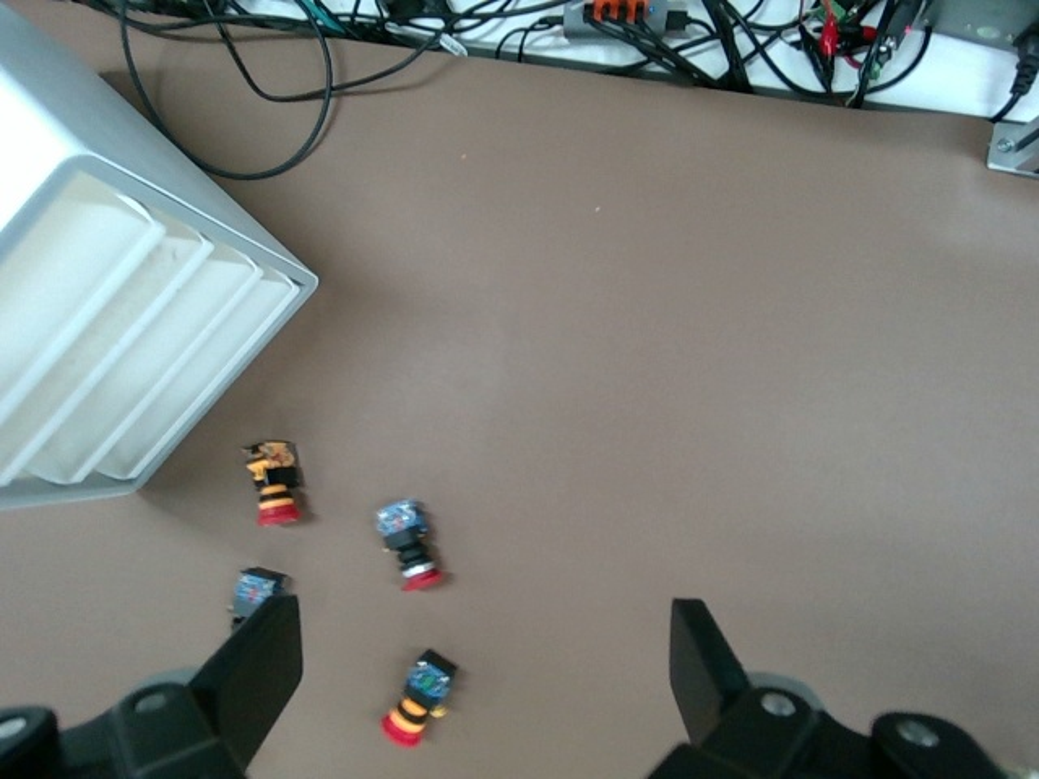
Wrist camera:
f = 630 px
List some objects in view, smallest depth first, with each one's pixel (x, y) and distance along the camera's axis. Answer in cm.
1. white plastic drawer unit: [133, 289], 42.8 cm
2. small toy figure: [427, 685], 54.2 cm
3. small toy figure: [403, 528], 55.7 cm
4. small toy figure: [254, 586], 57.3 cm
5. small toy figure: [273, 468], 57.9 cm

